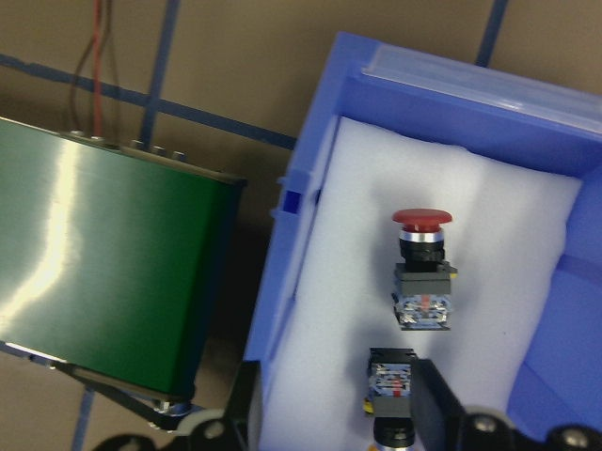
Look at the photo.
Input: What planar move lines the claw up with the red mushroom-capped push-button, no forward motion? Round it.
Output: right 6cm; up 5cm
Input: How far in front of the tool tip does the red mushroom-capped push-button sit along the approach axis, ignoring sideways offset? Round it.
Output: 12cm
